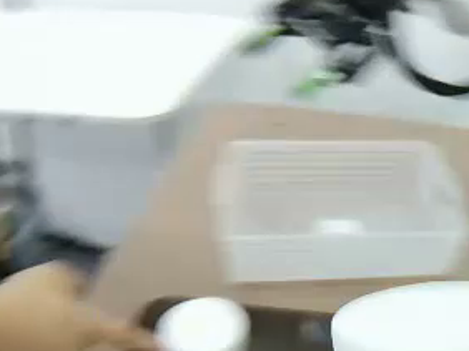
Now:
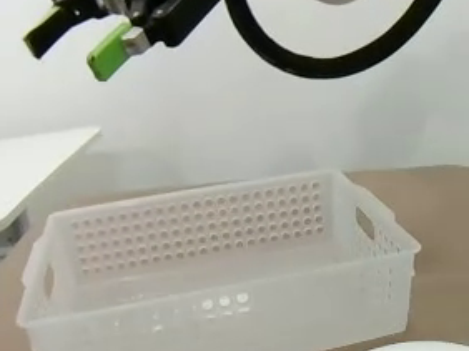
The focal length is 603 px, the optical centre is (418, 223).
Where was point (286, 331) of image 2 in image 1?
[376, 262]
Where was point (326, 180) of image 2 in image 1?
[419, 152]
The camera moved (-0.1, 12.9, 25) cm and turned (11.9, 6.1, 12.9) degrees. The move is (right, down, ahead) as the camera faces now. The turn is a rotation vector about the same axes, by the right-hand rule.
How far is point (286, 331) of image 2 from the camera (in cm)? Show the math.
Match in image 1: (376, 262)
Lens distortion: small
With the camera's turn undone = (376, 262) rotated by (-11.9, -6.1, -12.9) degrees = (333, 408)
Disparity in y = 408 - 331 = 77 px
Pixels from centre = 408 - 223 = 185 px
Depth = (focal length × move down - pixels from centre × move ahead) / disparity = (603 × 12.9 - 185 × 25) / 77 = (7778.7 - 4625) / 77 = 3153.7 / 77 = 41.0 cm
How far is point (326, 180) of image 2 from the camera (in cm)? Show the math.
Match in image 1: (419, 152)
Lens distortion: small
With the camera's turn undone = (419, 152) rotated by (-11.9, -6.1, -12.9) degrees = (353, 286)
Disparity in y = 286 - 180 = 106 px
Pixels from centre = 286 - 223 = 63 px
Depth = (focal length × move down - pixels from centre × move ahead) / disparity = (603 × 12.9 - 63 × 25) / 106 = (7778.7 - 1575) / 106 = 6203.7 / 106 = 58.5 cm
